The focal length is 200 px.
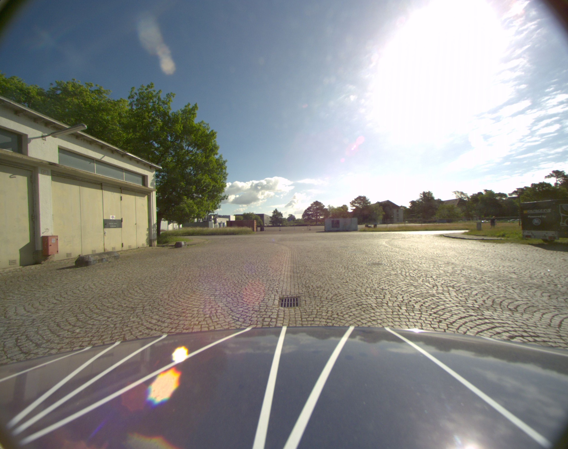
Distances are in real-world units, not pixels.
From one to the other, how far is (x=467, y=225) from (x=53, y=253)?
48.2m

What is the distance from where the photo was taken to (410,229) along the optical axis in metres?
34.7

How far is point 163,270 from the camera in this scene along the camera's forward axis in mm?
7245

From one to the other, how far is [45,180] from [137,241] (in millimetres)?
5492

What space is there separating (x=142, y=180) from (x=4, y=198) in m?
7.10

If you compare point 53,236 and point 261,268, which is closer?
point 261,268

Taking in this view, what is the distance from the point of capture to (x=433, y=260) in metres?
8.57

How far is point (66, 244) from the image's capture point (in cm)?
859

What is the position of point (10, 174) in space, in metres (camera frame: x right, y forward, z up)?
(-9.57, 6.94, 1.81)

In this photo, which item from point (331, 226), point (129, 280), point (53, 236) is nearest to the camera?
point (129, 280)

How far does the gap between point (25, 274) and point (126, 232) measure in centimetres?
513

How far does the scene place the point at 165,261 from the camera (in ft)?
28.9

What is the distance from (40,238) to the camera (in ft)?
25.1

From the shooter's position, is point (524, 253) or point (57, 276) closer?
point (57, 276)

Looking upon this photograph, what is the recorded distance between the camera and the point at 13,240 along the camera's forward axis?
7.00 meters

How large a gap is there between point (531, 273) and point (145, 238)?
18219mm

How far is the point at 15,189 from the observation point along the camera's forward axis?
7.05 m

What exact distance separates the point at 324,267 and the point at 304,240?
11.1 meters

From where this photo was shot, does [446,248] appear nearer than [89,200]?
No

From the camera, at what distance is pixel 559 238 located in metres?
10.1

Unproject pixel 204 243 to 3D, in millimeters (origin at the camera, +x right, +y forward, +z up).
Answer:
(-7231, 17811, -1451)

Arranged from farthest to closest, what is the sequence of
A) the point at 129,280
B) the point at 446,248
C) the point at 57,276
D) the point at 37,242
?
1. the point at 446,248
2. the point at 37,242
3. the point at 57,276
4. the point at 129,280

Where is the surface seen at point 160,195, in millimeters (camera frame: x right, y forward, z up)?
(-11623, 18664, 2923)
